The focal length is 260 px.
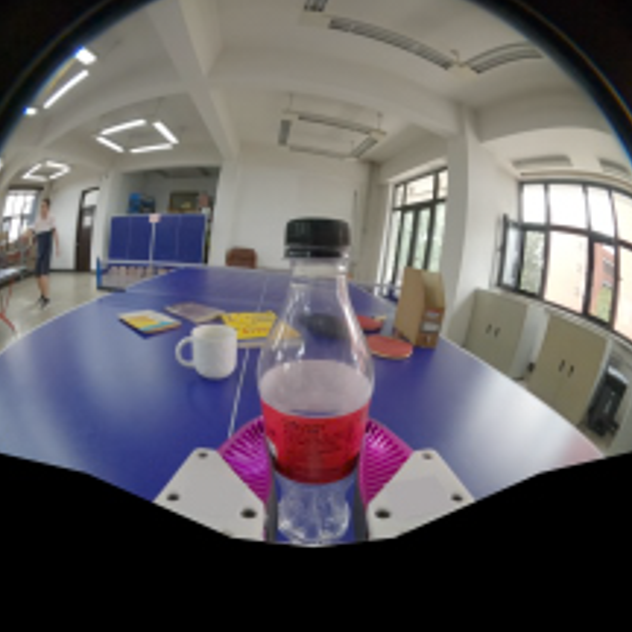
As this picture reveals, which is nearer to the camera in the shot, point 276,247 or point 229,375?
point 229,375

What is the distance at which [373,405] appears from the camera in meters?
0.458

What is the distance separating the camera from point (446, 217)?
2993 millimetres

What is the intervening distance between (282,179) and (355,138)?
2.180 meters

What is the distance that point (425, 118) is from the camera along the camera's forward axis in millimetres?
2276

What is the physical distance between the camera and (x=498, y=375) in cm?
62.2

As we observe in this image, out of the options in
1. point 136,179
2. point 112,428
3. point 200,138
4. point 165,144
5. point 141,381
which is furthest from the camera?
point 136,179

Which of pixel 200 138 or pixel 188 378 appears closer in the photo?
pixel 188 378

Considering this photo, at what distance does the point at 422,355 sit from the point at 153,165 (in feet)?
25.212

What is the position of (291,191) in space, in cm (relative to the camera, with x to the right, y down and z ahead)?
(-62.6, -316.1, 595.4)

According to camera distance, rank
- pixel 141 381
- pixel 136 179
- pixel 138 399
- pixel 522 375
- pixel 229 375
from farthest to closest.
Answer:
pixel 136 179
pixel 522 375
pixel 229 375
pixel 141 381
pixel 138 399

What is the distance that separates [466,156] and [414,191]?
2600mm

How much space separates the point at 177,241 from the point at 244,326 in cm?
605.0

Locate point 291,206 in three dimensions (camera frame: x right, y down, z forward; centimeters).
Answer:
(-62.6, -278.6, 606.9)

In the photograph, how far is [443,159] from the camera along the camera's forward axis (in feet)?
10.910

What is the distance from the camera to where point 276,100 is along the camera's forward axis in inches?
122.98

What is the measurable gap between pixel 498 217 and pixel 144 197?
973.4 centimetres

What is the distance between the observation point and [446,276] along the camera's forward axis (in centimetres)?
304.6

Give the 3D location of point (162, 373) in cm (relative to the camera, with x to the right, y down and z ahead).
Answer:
(-31.3, 11.7, 44.5)

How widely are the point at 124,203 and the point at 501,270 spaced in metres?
9.829

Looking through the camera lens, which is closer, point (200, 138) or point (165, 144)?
point (165, 144)

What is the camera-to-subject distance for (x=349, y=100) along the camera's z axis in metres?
2.297

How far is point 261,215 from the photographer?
6.006 meters
